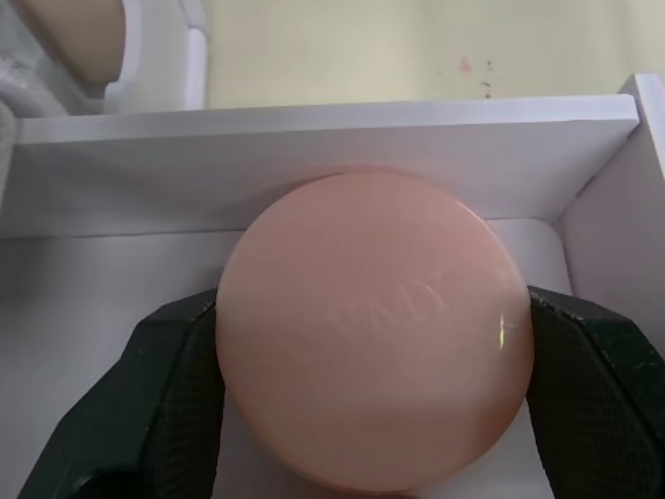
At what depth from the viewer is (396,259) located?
0.301 ft

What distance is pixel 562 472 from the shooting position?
0.082m

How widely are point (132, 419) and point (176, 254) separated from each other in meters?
0.054

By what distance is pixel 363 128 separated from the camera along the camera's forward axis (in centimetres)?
8.5

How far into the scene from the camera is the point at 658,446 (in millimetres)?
62

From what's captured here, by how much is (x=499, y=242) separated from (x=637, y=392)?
0.035 meters

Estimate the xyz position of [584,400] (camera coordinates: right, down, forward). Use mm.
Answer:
(36, 21, 76)

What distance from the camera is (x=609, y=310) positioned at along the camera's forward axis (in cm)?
8.6

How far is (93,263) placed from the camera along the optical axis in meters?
0.110

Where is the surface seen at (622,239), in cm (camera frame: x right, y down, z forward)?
(5.0, -0.2, 9.2)

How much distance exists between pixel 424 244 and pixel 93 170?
0.059m

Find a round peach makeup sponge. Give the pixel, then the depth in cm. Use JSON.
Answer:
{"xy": [376, 347], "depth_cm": 8.6}

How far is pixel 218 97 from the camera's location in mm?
212

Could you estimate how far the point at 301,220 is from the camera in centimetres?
9.6

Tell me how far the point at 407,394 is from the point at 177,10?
0.571ft
